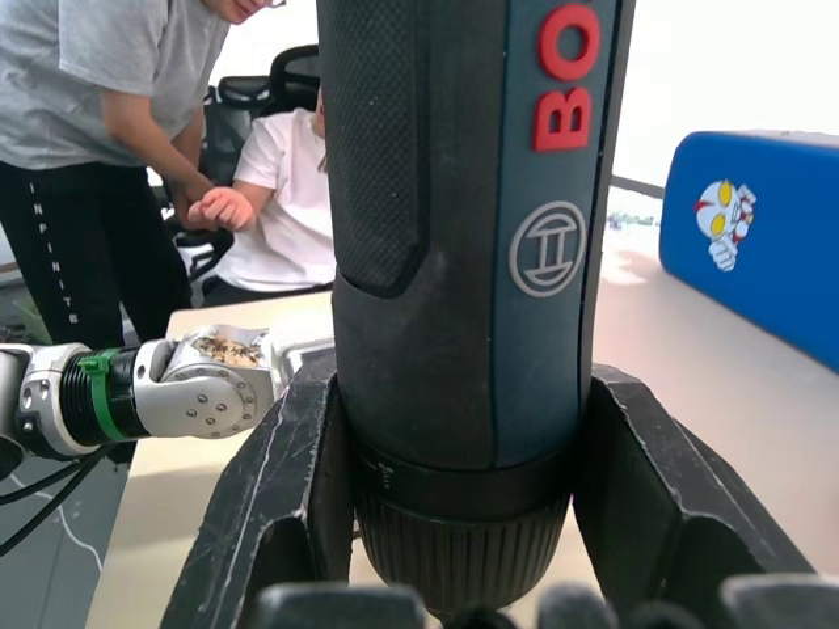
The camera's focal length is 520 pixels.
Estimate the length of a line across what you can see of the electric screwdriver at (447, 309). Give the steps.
Physical size ~ 3.4 cm
Edges: (333, 309), (593, 309)
Size in the image = 593 - 333 = 260 px
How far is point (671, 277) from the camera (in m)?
0.689
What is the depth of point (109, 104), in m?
0.965
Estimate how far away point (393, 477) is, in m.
0.072
